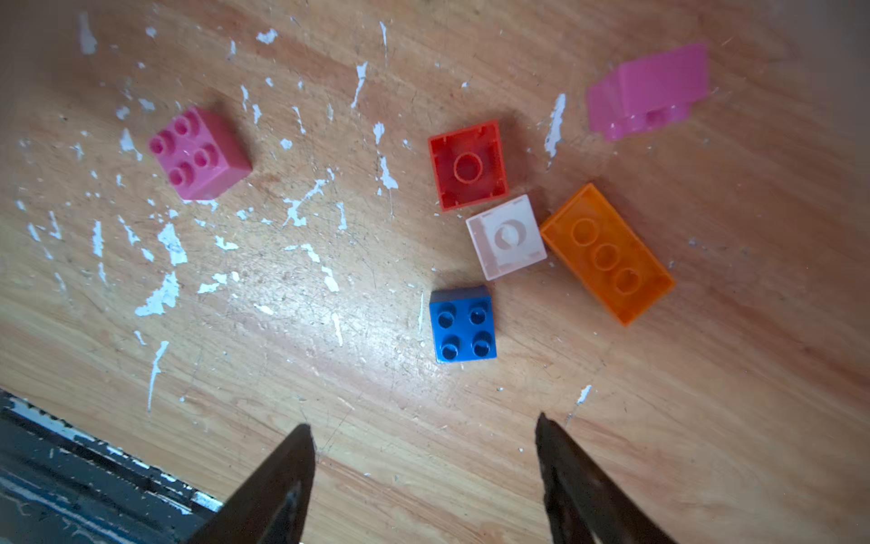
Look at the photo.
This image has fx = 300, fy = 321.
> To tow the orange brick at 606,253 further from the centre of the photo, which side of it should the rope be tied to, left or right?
right
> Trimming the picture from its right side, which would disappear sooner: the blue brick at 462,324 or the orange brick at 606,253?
the orange brick
